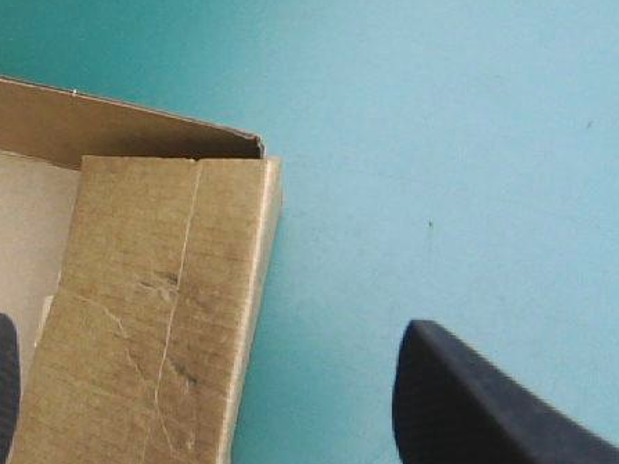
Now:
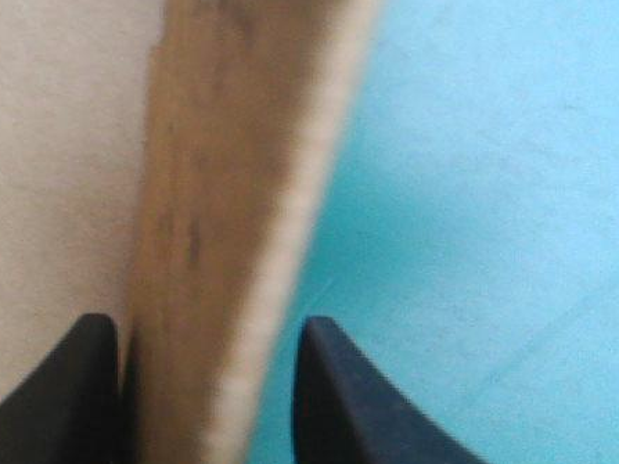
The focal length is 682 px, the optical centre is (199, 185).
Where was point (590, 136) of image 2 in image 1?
[376, 352]
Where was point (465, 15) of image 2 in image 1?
[314, 296]
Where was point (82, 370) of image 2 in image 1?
on the gripper
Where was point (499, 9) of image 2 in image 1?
[328, 294]
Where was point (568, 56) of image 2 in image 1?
[360, 315]
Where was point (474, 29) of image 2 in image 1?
[318, 302]
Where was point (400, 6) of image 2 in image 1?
[286, 291]
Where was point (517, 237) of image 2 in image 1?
[349, 403]
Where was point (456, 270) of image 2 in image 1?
[322, 421]
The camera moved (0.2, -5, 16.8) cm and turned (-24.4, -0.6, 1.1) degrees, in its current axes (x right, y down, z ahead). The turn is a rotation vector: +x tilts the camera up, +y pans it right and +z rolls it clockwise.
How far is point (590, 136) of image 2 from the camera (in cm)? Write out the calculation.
In image 1: (376, 352)
Lens distortion: small
Without the rotation = (376, 352) rotated by (24.4, 0.6, -1.1) degrees = (382, 53)
Disparity in x = 382 - 590 = -208 px
Pixels from centre = 382 - 199 = 183 px
Depth = (focal length × move right - pixels from centre × move ahead) / disparity = (682 × 0.2 - 183 × 16.8) / (-208) = (136.4 - 3074.4) / (-208) = -2938 / (-208) = 14.1 cm
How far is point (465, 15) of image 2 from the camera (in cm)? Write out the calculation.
In image 1: (314, 296)
Lens distortion: small
Without the rotation = (314, 296) rotated by (24.4, 0.6, -1.1) degrees = (324, -2)
Disparity in x = 324 - 465 = -141 px
Pixels from centre = 324 - 199 = 125 px
Depth = (focal length × move right - pixels from centre × move ahead) / disparity = (682 × 0.2 - 125 × 16.8) / (-141) = (136.4 - 2100) / (-141) = -1963.6 / (-141) = 13.9 cm
